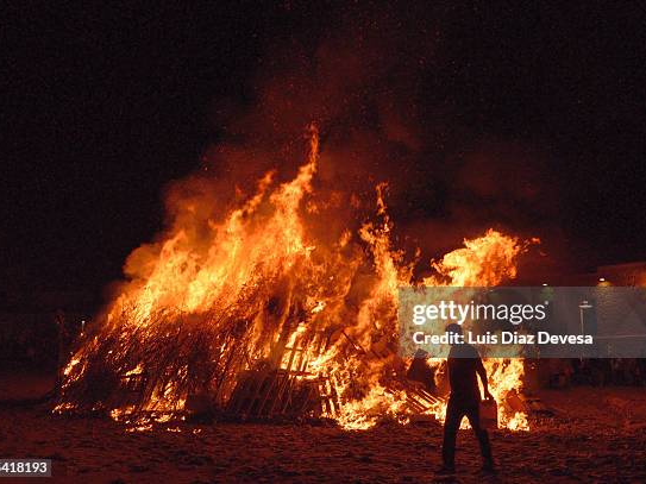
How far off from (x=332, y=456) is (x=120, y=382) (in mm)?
5306

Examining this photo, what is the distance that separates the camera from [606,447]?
7987 mm

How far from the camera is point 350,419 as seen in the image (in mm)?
10446

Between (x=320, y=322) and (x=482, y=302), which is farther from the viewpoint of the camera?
(x=482, y=302)

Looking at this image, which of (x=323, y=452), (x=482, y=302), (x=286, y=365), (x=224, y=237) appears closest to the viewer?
(x=323, y=452)

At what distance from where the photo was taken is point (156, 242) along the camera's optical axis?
51.1ft

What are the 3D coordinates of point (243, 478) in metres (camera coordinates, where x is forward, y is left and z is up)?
(6.49, 0.89, -2.64)

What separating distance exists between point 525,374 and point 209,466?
1003cm

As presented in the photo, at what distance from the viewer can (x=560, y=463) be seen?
7.09m

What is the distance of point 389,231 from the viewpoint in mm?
13717

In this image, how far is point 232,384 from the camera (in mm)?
11071

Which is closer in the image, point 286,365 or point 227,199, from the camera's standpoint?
point 286,365

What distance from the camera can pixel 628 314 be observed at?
21615mm

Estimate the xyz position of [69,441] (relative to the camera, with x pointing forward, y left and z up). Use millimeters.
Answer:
(8487, 3669, -2895)

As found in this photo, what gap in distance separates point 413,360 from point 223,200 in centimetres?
623

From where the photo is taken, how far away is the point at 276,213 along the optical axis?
12778mm

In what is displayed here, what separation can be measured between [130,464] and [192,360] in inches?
152

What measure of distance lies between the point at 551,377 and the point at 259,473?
11.9 m

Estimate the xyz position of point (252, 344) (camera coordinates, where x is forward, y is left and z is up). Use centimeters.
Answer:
(1142, 137, -201)

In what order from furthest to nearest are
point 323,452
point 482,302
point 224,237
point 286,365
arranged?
1. point 482,302
2. point 224,237
3. point 286,365
4. point 323,452

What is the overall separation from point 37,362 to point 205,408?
54.4ft

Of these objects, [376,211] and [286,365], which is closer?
[286,365]

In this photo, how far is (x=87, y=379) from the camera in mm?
11394
